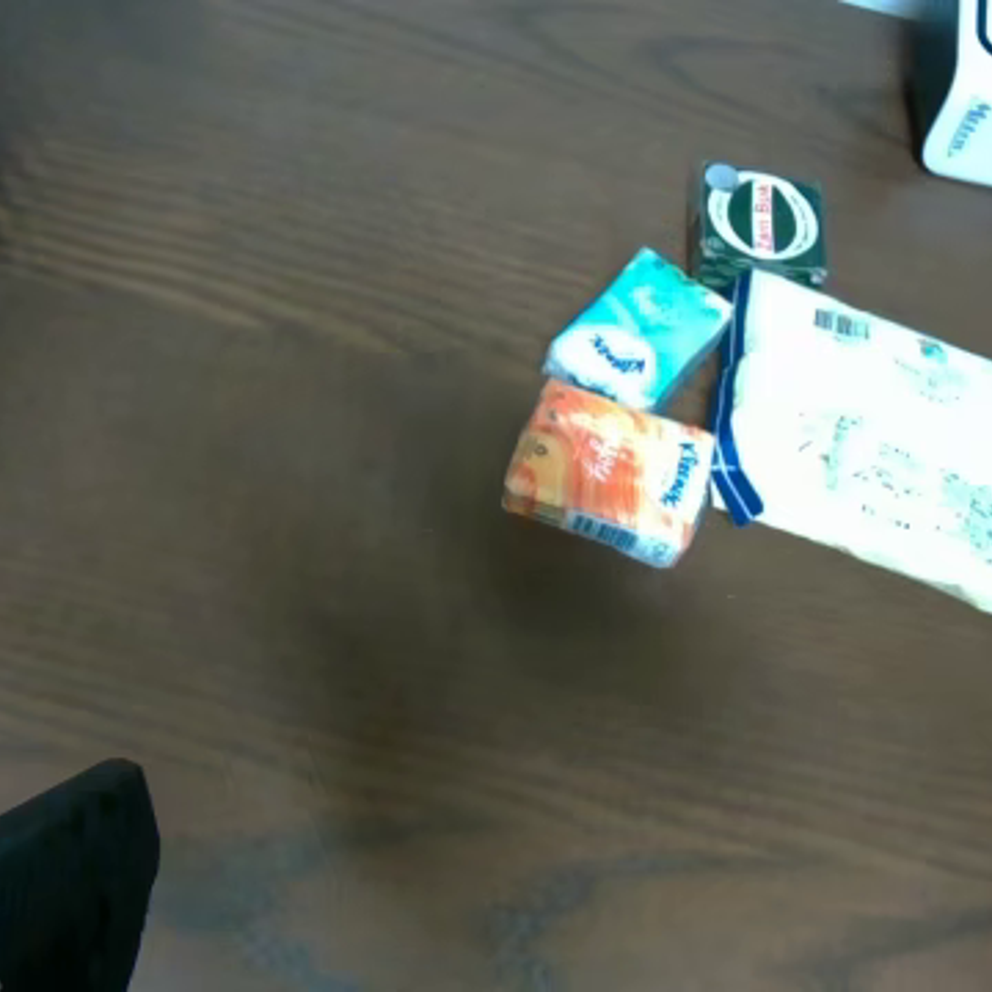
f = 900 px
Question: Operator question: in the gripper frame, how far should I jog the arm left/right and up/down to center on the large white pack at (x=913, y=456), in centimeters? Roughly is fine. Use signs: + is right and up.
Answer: 13, -7

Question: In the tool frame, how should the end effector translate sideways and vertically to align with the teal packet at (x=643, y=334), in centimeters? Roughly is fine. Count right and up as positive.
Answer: 3, -3

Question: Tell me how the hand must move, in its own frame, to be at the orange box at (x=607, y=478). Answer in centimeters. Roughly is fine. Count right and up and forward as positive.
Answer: 1, -7, 24

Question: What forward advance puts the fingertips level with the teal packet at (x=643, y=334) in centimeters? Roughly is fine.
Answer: 29

